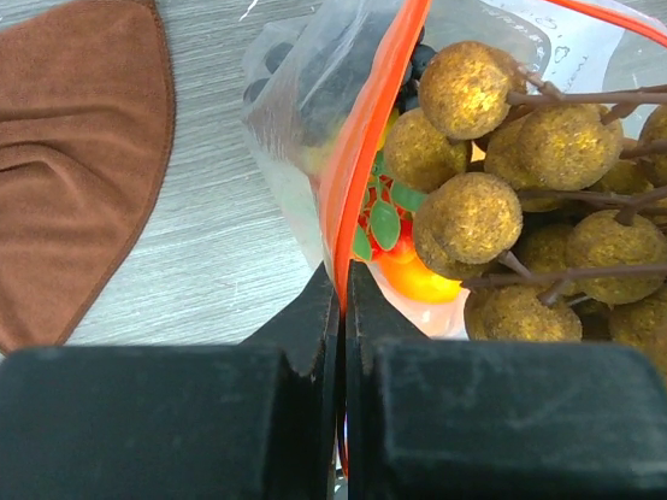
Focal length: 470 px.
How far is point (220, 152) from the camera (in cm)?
33.6
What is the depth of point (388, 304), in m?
0.104
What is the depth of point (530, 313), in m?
0.123
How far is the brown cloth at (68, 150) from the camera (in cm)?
32.1
